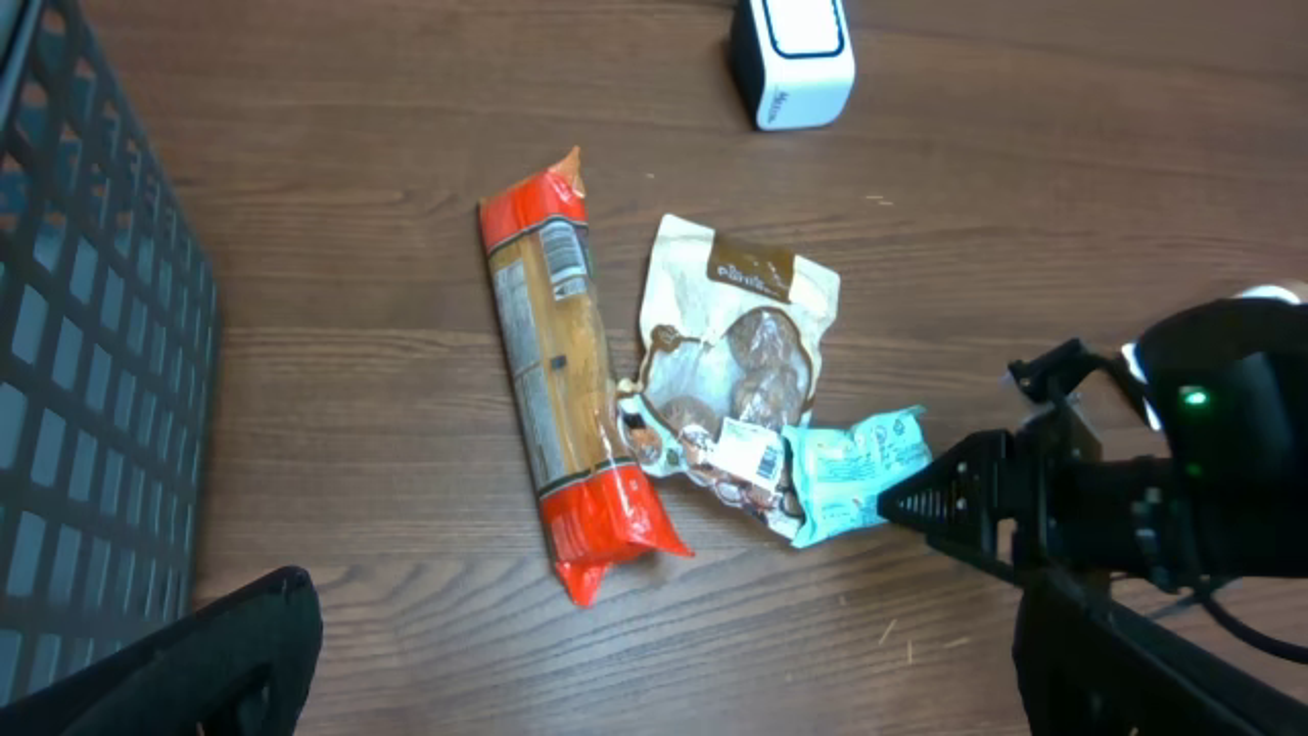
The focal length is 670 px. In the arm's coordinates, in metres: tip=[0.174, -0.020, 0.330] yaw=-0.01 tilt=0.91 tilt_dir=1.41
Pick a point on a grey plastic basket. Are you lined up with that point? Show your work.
Grey plastic basket: pixel (107, 274)
Where the gripper would land if lowered vertically: (540, 661)
Gap right in the image ~ -0.194 m
Gap up in the image ~ 0.137 m
Image right, in the arm's axes = (cos(yaw), sin(yaw)) = (cos(-0.01), sin(-0.01)) = (1.000, -0.010)
Image up, in the arm's axes = (-sin(yaw), cos(yaw)) = (0.010, 1.000)
Move = gap right * image right + gap up * image up = -0.194 * (1.000, -0.010) + 0.137 * (0.010, 1.000) = (-0.193, 0.139) m
Goal = tip + move = (0.174, -0.020) + (-0.193, 0.139) = (-0.019, 0.119) m
Length of the move = sqrt((-0.193)**2 + 0.139**2) = 0.238 m
Lined up (within 0.02 m)? 0.238 >= 0.02, so no
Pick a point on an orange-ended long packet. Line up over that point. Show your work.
Orange-ended long packet: pixel (601, 508)
Where the gripper would land if lowered vertically: (540, 661)
Gap right in the image ~ 0.026 m
Gap up in the image ~ 0.082 m
Image right, in the arm's axes = (cos(yaw), sin(yaw)) = (cos(-0.01), sin(-0.01)) = (1.000, -0.010)
Image up, in the arm's axes = (-sin(yaw), cos(yaw)) = (0.010, 1.000)
Move = gap right * image right + gap up * image up = 0.026 * (1.000, -0.010) + 0.082 * (0.010, 1.000) = (0.027, 0.082) m
Goal = tip + move = (0.174, -0.020) + (0.027, 0.082) = (0.201, 0.062) m
Length of the move = sqrt(0.027**2 + 0.082**2) = 0.086 m
Lined up already (within 0.02 m)? 0.086 >= 0.02, so no
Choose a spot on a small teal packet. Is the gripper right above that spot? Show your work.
Small teal packet: pixel (851, 461)
Where the gripper would land if lowered vertically: (540, 661)
Gap right in the image ~ 0.200 m
Gap up in the image ~ 0.130 m
Image right, in the arm's axes = (cos(yaw), sin(yaw)) = (cos(-0.01), sin(-0.01)) = (1.000, -0.010)
Image up, in the arm's axes = (-sin(yaw), cos(yaw)) = (0.010, 1.000)
Move = gap right * image right + gap up * image up = 0.200 * (1.000, -0.010) + 0.130 * (0.010, 1.000) = (0.201, 0.128) m
Goal = tip + move = (0.174, -0.020) + (0.201, 0.128) = (0.375, 0.108) m
Length of the move = sqrt(0.201**2 + 0.128**2) = 0.238 m
Lined up (within 0.02 m)? 0.238 >= 0.02, so no
